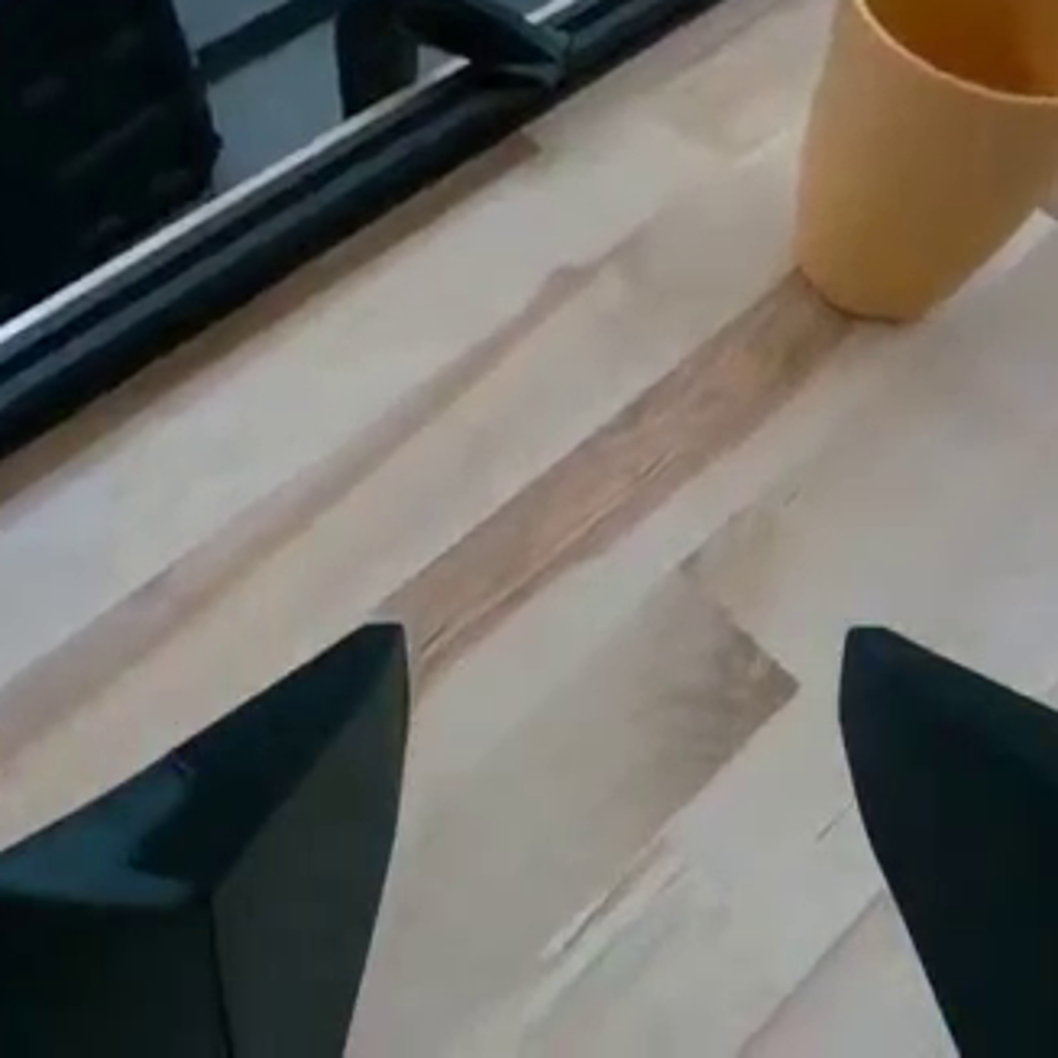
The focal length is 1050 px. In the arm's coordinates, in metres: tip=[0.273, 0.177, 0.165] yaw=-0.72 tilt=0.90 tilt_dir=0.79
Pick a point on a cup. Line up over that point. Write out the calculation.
Cup: pixel (998, 33)
Spot straight below the gripper: (527, 922)
Error right in the image ~ 0.129 m
Error up in the image ~ 0.222 m
Image right, in the arm's axes = (cos(yaw), sin(yaw)) = (cos(-0.72), sin(-0.72)) = (0.752, -0.659)
Image up, in the arm's axes = (-sin(yaw), cos(yaw)) = (0.659, 0.752)
Move = error right * image right + error up * image up = 0.129 * (0.752, -0.659) + 0.222 * (0.659, 0.752) = (0.243, 0.082) m
New position = tip + move = (0.273, 0.177) + (0.243, 0.082) = (0.516, 0.259) m
Length of the move = sqrt(0.243**2 + 0.082**2) = 0.256 m
Lined up already (within 0.02 m)? 0.256 >= 0.02, so no
